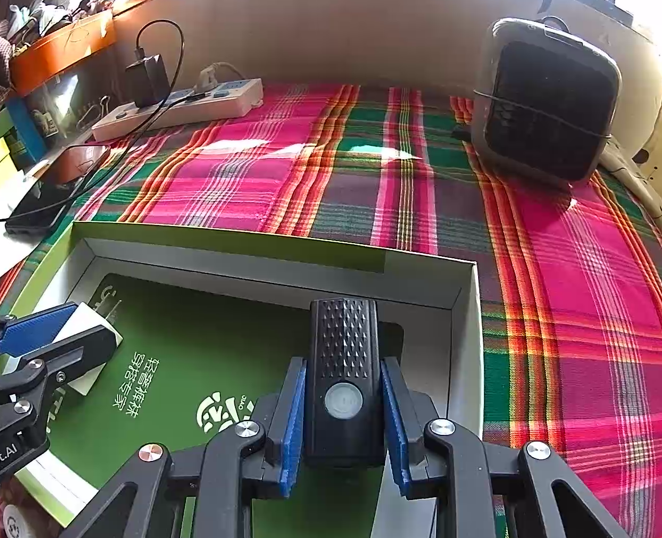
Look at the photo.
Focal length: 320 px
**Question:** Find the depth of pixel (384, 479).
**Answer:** Relative to the camera, pixel (384, 479) sits at a depth of 10.1 centimeters.

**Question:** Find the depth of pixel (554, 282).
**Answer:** Relative to the camera, pixel (554, 282) sits at a depth of 15.8 centimeters.

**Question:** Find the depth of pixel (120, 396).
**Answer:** Relative to the camera, pixel (120, 396) sits at a depth of 12.3 centimeters.

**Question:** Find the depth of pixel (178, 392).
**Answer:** Relative to the camera, pixel (178, 392) sits at a depth of 12.6 centimeters.

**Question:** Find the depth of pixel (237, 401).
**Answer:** Relative to the camera, pixel (237, 401) sits at a depth of 12.4 centimeters.

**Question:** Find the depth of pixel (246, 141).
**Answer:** Relative to the camera, pixel (246, 141) sits at a depth of 27.6 centimeters.

